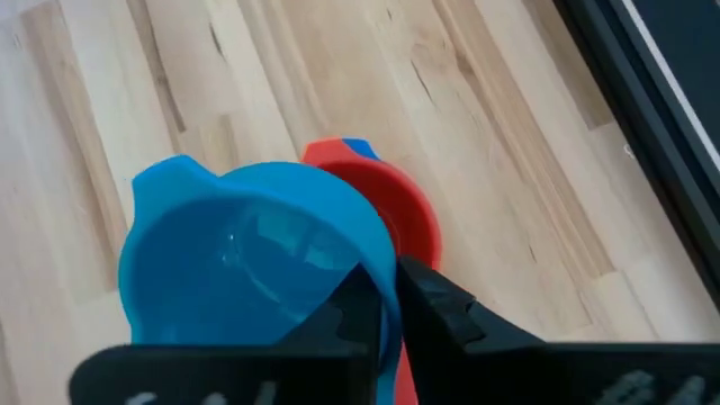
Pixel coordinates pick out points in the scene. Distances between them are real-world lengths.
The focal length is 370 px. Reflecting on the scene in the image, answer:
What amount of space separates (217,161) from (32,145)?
126 mm

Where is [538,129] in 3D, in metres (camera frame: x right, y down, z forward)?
(0.106, -0.044, 0.212)

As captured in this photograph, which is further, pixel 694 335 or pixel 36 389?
pixel 36 389

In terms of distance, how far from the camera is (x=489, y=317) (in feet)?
0.223

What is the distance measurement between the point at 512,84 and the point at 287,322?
7.35 inches

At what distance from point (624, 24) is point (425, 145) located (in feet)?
0.412

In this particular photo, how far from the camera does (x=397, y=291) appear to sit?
0.098 m

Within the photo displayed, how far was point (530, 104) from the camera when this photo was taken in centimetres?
21.4

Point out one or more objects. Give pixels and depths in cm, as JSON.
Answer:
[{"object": "red cup", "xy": [393, 203], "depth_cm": 16.3}, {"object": "light blue measuring cup", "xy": [253, 264], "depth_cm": 12.0}]

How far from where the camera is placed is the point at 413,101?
219 millimetres

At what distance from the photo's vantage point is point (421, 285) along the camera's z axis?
84mm

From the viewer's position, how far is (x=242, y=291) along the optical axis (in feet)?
0.385

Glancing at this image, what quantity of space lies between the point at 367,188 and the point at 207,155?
0.386 feet

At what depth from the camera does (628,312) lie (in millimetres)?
197

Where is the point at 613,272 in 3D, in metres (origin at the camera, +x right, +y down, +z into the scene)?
(0.142, 0.037, 0.200)

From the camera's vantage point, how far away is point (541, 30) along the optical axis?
0.219 meters

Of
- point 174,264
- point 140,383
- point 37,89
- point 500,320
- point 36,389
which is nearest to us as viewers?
point 140,383

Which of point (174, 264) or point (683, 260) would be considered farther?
point (683, 260)
